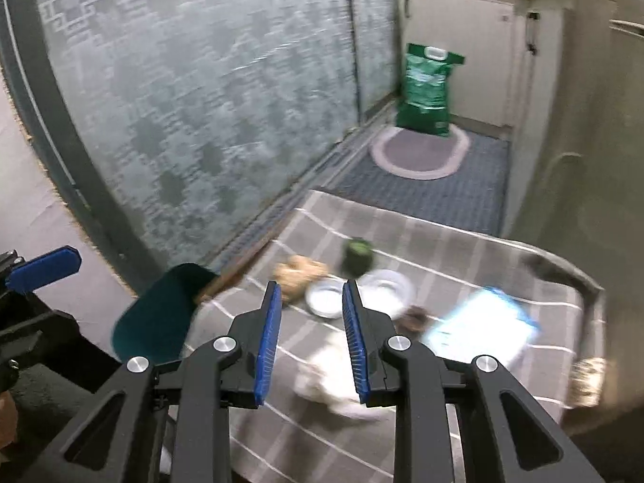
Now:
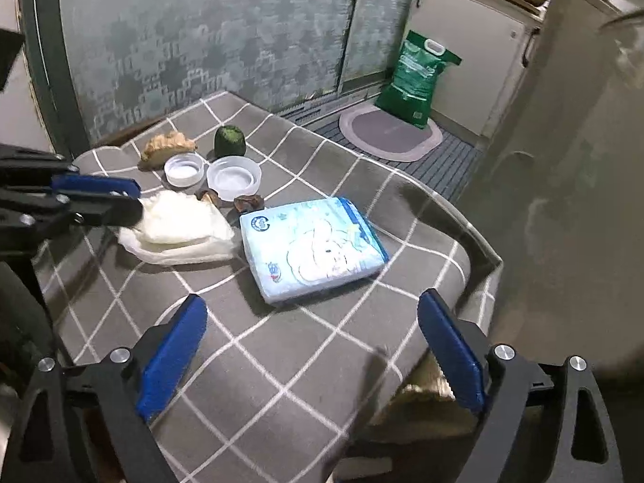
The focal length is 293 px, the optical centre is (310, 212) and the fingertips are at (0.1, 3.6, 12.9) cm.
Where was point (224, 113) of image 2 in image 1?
[328, 217]
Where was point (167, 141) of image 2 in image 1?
[300, 274]
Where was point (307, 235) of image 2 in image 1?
[486, 335]
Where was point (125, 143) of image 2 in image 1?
[242, 281]
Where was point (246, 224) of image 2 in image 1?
[435, 345]
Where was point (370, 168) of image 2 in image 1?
[494, 247]
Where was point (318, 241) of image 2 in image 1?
[494, 336]
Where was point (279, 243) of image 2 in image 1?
[469, 351]
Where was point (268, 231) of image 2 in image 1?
[452, 343]
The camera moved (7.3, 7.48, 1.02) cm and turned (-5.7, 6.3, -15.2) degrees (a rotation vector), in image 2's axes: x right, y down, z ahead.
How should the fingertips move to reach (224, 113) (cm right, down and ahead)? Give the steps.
In image 1: (328, 217)
Lens distortion: too large to triangulate
Depth by eye ~ 26.4 cm
Right of the camera ~ -8.4 cm
Down from the camera ~ -9.6 cm
From the fingertips = (right, down, depth) - fingertips = (-8.4, -9.6, 26.4) - (0.1, 3.6, 12.9) = (-8.5, -13.2, 13.5) cm
Would closing now pinch that exact spot? no
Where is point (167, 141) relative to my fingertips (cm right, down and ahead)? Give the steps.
In image 1: (300, 274)
Lens distortion: too large to triangulate
Depth by eye ~ 20.7 cm
Right of the camera ~ -11.3 cm
Down from the camera ~ -5.6 cm
From the fingertips = (right, down, depth) - fingertips = (-11.3, -5.6, 20.7) - (0.1, 3.6, 12.9) = (-11.4, -9.2, 7.8) cm
Would closing now pinch that exact spot? no
